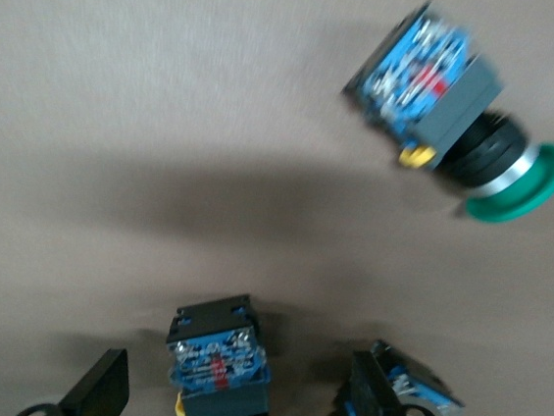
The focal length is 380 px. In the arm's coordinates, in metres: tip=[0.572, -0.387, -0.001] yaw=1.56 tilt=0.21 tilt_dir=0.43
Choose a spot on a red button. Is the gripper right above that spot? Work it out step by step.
Red button: pixel (218, 374)
Where the gripper would land: (241, 358)
Offset right in the image ≈ -0.009 m
Offset up in the image ≈ 0.007 m (measured in the arm's xy plane; from this camera angle, the point appears below the landing spot)
Image right, in the arm's axes = (cos(yaw), sin(yaw)) = (cos(1.56), sin(1.56)) = (0.011, 1.000)
Image up, in the arm's axes = (-sin(yaw), cos(yaw)) = (-1.000, 0.011)
Move = offset right × image right + offset up × image up = -0.009 × (0.011, 1.000) + 0.007 × (-1.000, 0.011) = (-0.007, -0.009) m
New position = tip + move = (0.572, -0.387) + (-0.007, -0.009) = (0.565, -0.396) m
Length of the move = √((-0.007)² + (-0.009)²) = 0.011 m
Lined up (within 0.02 m)? 0.011 < 0.02, so yes
